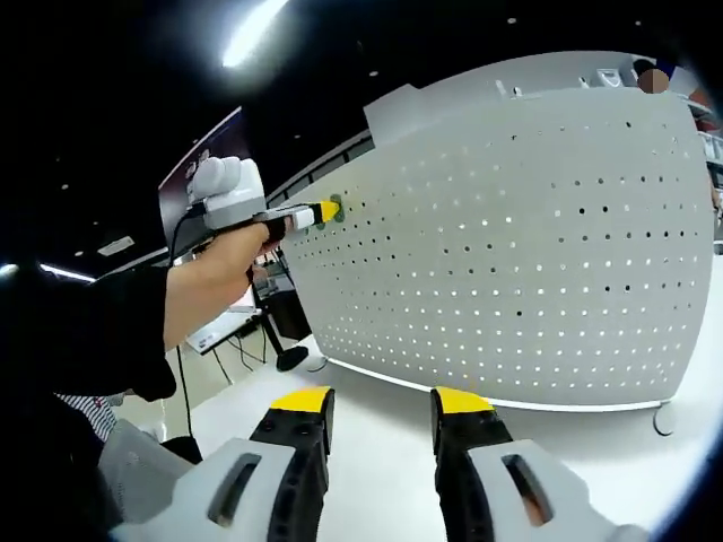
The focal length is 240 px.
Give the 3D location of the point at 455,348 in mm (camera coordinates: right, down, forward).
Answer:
(108, 94, 296)

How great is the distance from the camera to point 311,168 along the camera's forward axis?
421.0 centimetres

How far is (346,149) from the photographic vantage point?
12.391 feet

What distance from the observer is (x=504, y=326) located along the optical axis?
0.241 metres

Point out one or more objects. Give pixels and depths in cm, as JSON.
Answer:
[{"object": "white tabletop", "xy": [531, 435], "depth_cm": 20.2}]

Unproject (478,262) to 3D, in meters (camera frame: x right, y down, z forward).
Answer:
(0.110, -0.016, 0.239)

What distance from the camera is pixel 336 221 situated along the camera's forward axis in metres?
0.354

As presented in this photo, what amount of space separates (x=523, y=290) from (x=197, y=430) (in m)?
0.642

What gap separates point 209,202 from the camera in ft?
0.610

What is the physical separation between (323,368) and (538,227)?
50.2 centimetres

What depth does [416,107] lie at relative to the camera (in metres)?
2.315

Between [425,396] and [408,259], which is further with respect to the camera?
[425,396]

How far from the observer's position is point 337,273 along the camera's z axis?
39.9 cm

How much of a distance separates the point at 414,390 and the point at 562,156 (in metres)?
0.391

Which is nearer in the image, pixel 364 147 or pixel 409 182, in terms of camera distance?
pixel 409 182

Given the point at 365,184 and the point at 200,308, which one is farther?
the point at 365,184

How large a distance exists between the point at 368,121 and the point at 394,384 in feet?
10.529

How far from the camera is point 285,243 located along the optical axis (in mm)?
478
